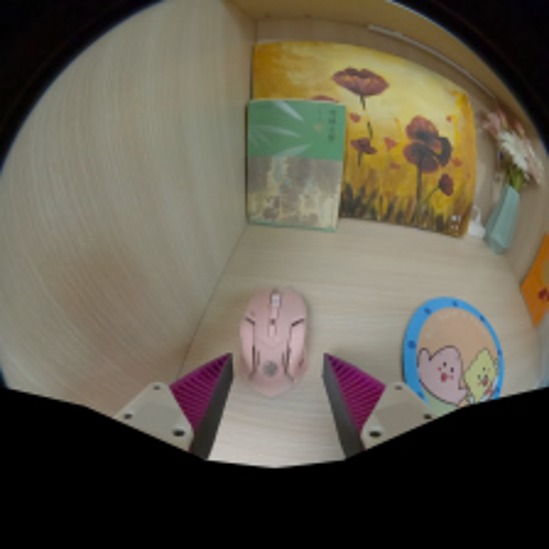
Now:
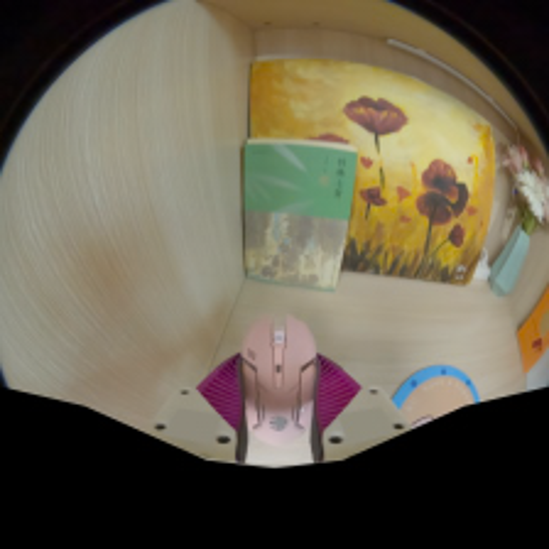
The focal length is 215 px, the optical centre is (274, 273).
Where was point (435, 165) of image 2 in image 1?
[416, 120]
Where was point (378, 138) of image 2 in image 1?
[364, 99]
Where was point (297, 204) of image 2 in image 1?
[296, 148]
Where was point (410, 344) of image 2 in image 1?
[415, 276]
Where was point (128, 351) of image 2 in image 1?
[132, 214]
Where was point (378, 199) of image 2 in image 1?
[368, 148]
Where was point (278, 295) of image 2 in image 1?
[279, 235]
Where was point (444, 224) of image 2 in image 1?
[432, 172]
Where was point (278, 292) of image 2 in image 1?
[279, 233]
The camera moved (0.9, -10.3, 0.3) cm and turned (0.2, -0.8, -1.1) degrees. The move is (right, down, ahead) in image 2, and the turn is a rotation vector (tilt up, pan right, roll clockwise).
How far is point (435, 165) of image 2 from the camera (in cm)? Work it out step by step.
Same point in image 1: (416, 120)
Lens distortion: too large to triangulate
Estimated depth ~ 24.7 cm
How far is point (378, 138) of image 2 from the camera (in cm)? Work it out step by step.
Same point in image 1: (364, 99)
Lens distortion: too large to triangulate
Estimated depth ~ 25.8 cm
